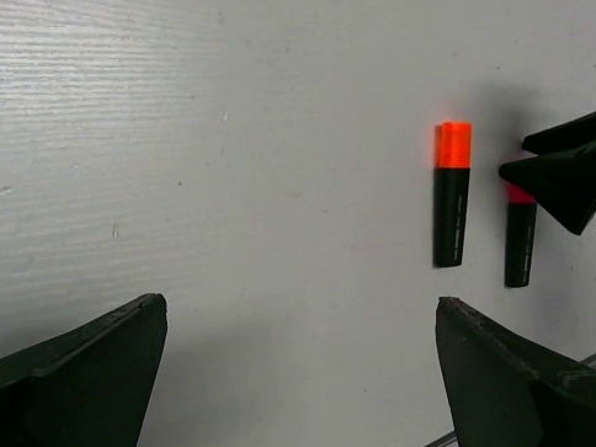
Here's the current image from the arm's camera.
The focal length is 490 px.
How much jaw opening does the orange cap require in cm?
2.4

